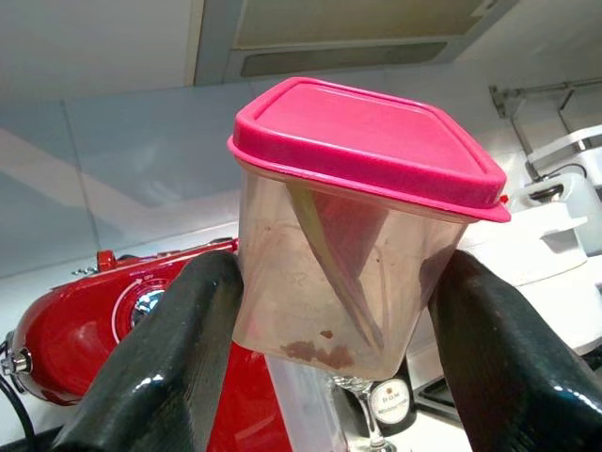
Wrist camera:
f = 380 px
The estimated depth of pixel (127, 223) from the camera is 54.4 centimetres.
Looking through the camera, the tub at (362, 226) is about 8.1 centimetres away.
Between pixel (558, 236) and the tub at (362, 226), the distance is 46.8 centimetres.
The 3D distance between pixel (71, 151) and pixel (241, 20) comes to 29.7 centimetres.
